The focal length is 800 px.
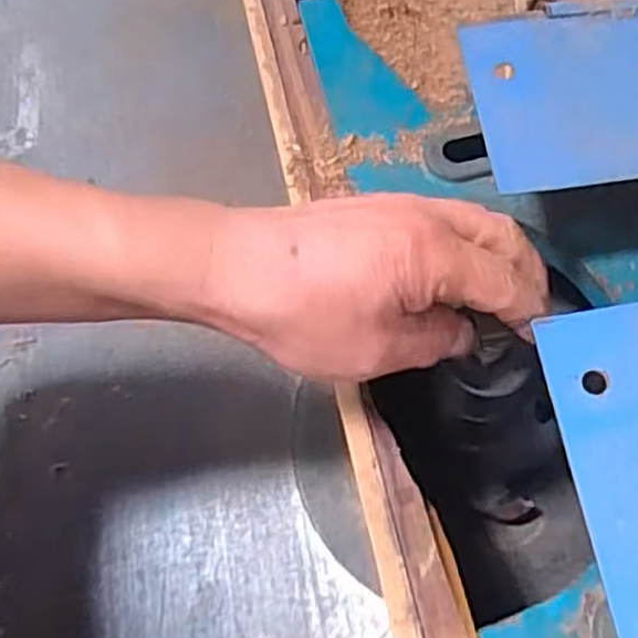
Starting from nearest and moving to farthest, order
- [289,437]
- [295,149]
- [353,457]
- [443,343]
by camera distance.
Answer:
[443,343]
[353,457]
[295,149]
[289,437]

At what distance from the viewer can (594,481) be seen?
0.30 meters

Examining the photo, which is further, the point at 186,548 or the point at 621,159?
the point at 186,548

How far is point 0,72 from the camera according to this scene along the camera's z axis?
0.62 m

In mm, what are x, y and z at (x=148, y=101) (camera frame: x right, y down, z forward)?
(-128, -169, 617)

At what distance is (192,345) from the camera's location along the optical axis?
20.69 inches

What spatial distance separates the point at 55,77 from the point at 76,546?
0.34 meters

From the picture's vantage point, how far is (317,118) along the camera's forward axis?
18.04 inches

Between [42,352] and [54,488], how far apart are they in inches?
3.23

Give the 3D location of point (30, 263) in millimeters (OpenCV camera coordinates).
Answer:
(-102, -23, 312)

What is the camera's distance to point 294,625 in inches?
18.33

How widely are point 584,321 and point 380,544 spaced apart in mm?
133

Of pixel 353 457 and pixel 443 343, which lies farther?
pixel 353 457

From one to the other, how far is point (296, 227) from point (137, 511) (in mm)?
245

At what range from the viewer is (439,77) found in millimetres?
592

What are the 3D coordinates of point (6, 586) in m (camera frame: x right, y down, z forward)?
(-0.155, 0.129, 0.486)

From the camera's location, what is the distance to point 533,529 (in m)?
0.47

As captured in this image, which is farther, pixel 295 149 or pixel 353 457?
pixel 295 149

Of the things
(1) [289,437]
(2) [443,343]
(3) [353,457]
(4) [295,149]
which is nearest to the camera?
(2) [443,343]

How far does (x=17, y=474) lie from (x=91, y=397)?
2.07 inches

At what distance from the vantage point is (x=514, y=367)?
1.232 ft

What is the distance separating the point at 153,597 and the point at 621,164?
0.33 metres

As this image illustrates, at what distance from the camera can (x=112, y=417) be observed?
515 millimetres
